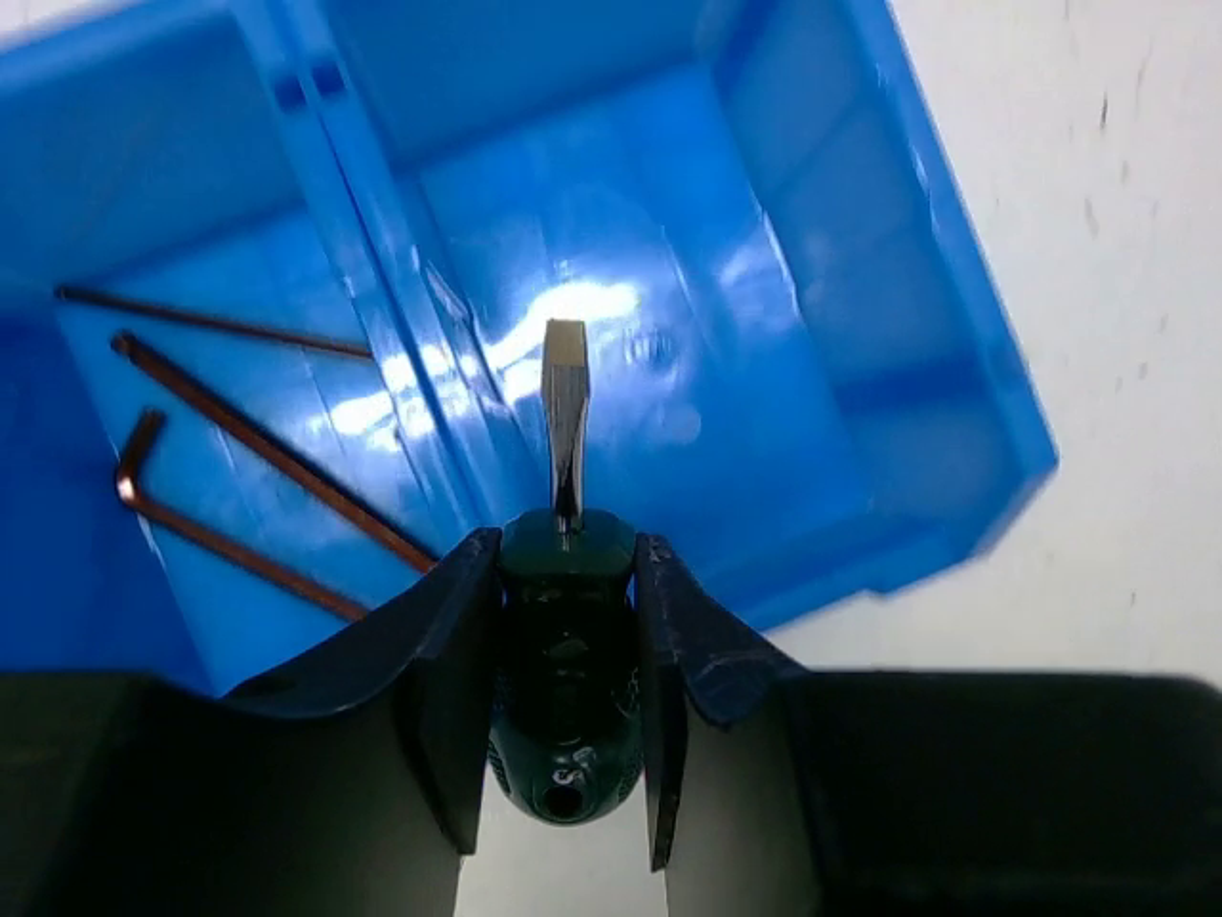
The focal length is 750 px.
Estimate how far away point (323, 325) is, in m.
0.296
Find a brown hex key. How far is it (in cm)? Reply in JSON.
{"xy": [138, 447], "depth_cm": 29.1}
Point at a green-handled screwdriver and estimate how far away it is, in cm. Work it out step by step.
Pixel: (566, 721)
Edges: (565, 321), (565, 824)
Apparent size = 824 - 321 = 503 px
Real size ≈ 8.7 cm
Depth = focal length · real size / apparent size = 750 · 8.7 / 503 = 13.0 cm
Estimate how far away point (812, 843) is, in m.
0.038
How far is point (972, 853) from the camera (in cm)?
3.0
